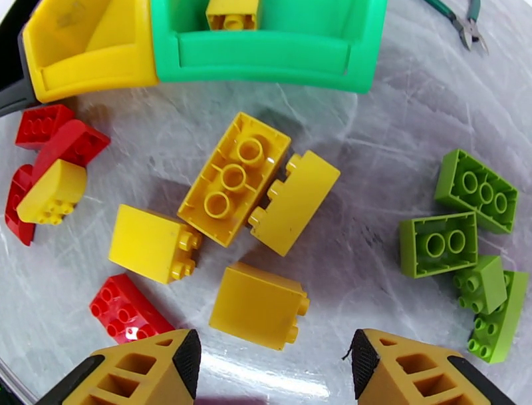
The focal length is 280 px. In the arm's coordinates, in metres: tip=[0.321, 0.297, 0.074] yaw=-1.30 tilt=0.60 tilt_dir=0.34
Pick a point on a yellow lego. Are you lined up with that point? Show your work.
Yellow lego: pixel (257, 306)
Where the gripper would land, going straight down: (281, 318)
Offset right in the image ~ -0.011 m
Offset up in the image ~ 0.005 m
Image right, in the arm's axes = (cos(yaw), sin(yaw)) = (cos(-1.30), sin(-1.30)) = (0.267, -0.964)
Image up, in the arm's axes = (-sin(yaw), cos(yaw)) = (0.964, 0.267)
Move = offset right * image right + offset up * image up = -0.011 * (0.267, -0.964) + 0.005 * (0.964, 0.267) = (0.002, 0.012) m
Target = tip + move = (0.321, 0.297) + (0.002, 0.012) = (0.323, 0.309) m
Distance to move = sqrt(0.002**2 + 0.012**2) = 0.012 m
Lined up (within 0.02 m)? 0.012 < 0.02, so yes
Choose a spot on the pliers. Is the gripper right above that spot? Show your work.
Pliers: pixel (466, 27)
Where the gripper would land, going straight down: (281, 318)
Offset right in the image ~ 0.170 m
Offset up in the image ~ 0.211 m
Image right, in the arm's axes = (cos(yaw), sin(yaw)) = (cos(-1.30), sin(-1.30)) = (0.267, -0.964)
Image up, in the arm's axes = (-sin(yaw), cos(yaw)) = (0.964, 0.267)
Move = offset right * image right + offset up * image up = 0.170 * (0.267, -0.964) + 0.211 * (0.964, 0.267) = (0.249, -0.108) m
Target = tip + move = (0.321, 0.297) + (0.249, -0.108) = (0.570, 0.189) m
Distance to move = sqrt(0.249**2 + (-0.108)**2) = 0.271 m
Lined up (within 0.02 m)? 0.271 >= 0.02, so no
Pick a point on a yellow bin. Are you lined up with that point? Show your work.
Yellow bin: pixel (86, 45)
Where the gripper would land, going straight down: (281, 318)
Offset right in the image ~ -0.173 m
Offset up in the image ~ 0.202 m
Image right, in the arm's axes = (cos(yaw), sin(yaw)) = (cos(-1.30), sin(-1.30)) = (0.267, -0.964)
Image up, in the arm's axes = (-sin(yaw), cos(yaw)) = (0.964, 0.267)
Move = offset right * image right + offset up * image up = -0.173 * (0.267, -0.964) + 0.202 * (0.964, 0.267) = (0.149, 0.221) m
Target = tip + move = (0.321, 0.297) + (0.149, 0.221) = (0.470, 0.518) m
Distance to move = sqrt(0.149**2 + 0.221**2) = 0.267 m
Lined up (within 0.02 m)? 0.267 >= 0.02, so no
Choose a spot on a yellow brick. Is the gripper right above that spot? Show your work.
Yellow brick: pixel (152, 245)
Where the gripper would land, going straight down: (281, 318)
Offset right in the image ~ -0.063 m
Offset up in the image ~ 0.033 m
Image right, in the arm's axes = (cos(yaw), sin(yaw)) = (cos(-1.30), sin(-1.30)) = (0.267, -0.964)
Image up, in the arm's axes = (-sin(yaw), cos(yaw)) = (0.964, 0.267)
Move = offset right * image right + offset up * image up = -0.063 * (0.267, -0.964) + 0.033 * (0.964, 0.267) = (0.015, 0.070) m
Target = tip + move = (0.321, 0.297) + (0.015, 0.070) = (0.336, 0.367) m
Distance to move = sqrt(0.015**2 + 0.070**2) = 0.072 m
Lined up (within 0.02 m)? 0.072 >= 0.02, so no
